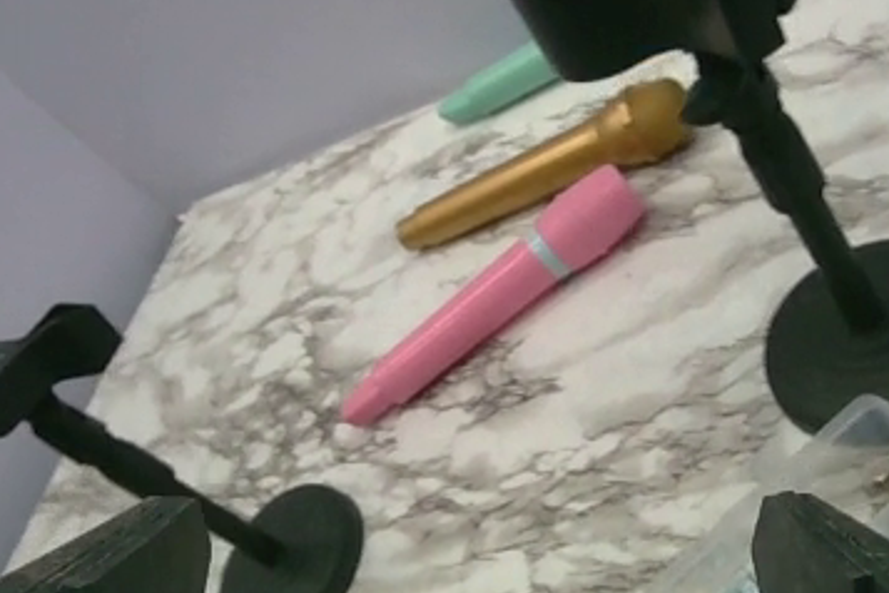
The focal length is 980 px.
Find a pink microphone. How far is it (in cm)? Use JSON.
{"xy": [598, 210], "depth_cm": 58.3}
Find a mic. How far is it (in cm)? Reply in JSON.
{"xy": [638, 128], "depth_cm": 60.3}
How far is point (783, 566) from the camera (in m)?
0.135
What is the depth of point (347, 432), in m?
0.665
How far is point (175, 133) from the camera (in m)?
0.975
